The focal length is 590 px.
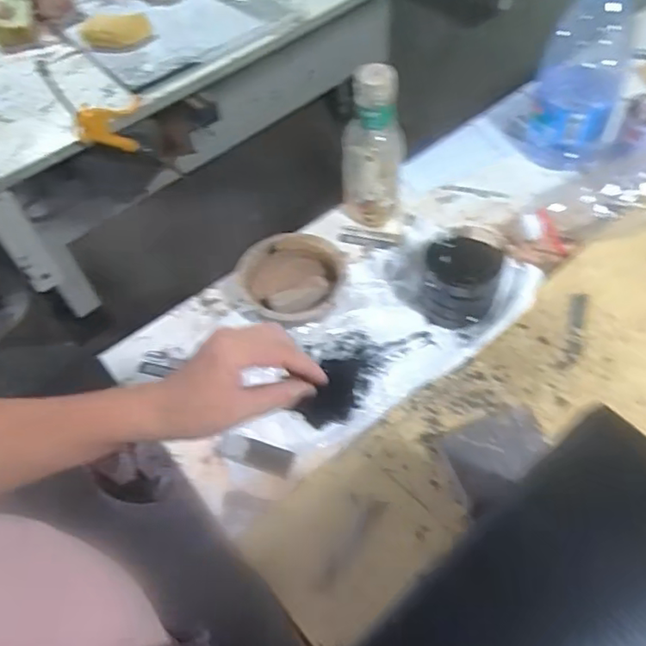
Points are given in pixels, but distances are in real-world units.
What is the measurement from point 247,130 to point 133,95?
0.797 metres

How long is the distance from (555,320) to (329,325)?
26.2cm

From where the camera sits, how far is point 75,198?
1393 millimetres

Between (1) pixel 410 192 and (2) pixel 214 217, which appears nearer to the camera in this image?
(1) pixel 410 192

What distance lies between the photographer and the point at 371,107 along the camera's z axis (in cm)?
68.0

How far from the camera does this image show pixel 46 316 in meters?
2.038

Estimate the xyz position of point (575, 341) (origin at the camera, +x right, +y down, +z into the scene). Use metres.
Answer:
(0.284, 0.021, 0.665)

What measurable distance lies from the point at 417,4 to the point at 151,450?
4.733ft

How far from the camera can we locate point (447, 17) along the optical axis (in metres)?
1.723

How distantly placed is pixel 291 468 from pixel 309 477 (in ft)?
0.069

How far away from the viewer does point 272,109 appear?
182.5 cm

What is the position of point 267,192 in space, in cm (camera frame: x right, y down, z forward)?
(-20.8, -48.8, 221.1)

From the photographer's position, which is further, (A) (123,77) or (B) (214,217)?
(B) (214,217)

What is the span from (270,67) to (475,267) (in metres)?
1.339

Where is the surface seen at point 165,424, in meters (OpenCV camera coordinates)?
(-0.115, 0.074, 0.435)

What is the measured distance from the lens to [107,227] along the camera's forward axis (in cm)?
204.4

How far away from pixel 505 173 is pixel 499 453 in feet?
1.543

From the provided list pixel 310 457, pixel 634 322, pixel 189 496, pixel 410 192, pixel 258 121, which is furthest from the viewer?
pixel 258 121

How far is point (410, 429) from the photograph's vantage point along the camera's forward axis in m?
0.616

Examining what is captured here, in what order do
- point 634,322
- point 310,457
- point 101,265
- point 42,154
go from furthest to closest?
point 101,265, point 42,154, point 634,322, point 310,457

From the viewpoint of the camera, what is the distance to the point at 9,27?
1171mm

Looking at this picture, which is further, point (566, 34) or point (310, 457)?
point (566, 34)

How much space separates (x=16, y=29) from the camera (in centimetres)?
117.5
